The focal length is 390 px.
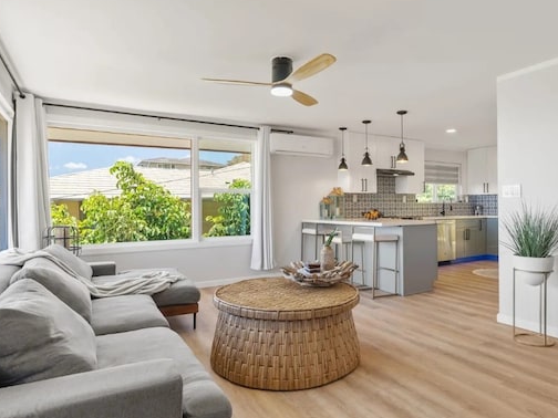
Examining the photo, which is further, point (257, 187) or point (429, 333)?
point (257, 187)

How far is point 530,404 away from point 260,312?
1653 mm

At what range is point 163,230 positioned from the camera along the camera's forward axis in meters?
5.44

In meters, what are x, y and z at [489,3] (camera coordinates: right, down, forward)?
(1.29, -1.26, 2.28)

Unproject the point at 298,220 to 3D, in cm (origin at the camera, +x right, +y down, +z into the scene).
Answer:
(32, 19, 632)

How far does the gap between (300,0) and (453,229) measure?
20.4 feet

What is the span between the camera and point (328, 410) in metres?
2.20

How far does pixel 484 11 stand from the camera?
238 centimetres

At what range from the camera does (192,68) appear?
351 cm

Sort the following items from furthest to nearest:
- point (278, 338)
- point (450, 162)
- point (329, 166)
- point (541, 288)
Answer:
point (450, 162)
point (329, 166)
point (541, 288)
point (278, 338)

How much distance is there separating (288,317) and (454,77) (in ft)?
9.33

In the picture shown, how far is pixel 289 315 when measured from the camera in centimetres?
240

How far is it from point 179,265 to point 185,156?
1531 mm

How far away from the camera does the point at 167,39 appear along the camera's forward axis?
293 cm

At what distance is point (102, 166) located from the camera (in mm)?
5086

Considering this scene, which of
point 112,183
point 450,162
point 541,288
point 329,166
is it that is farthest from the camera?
point 450,162

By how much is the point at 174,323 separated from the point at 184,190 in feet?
7.04

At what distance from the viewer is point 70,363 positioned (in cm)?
151

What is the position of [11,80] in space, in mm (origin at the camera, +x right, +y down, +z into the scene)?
(-2569, -1247, 3892)

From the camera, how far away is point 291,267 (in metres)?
3.36

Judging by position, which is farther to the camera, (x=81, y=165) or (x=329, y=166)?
(x=329, y=166)

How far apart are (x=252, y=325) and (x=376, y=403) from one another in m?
0.87

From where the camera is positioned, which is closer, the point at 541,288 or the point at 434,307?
the point at 541,288
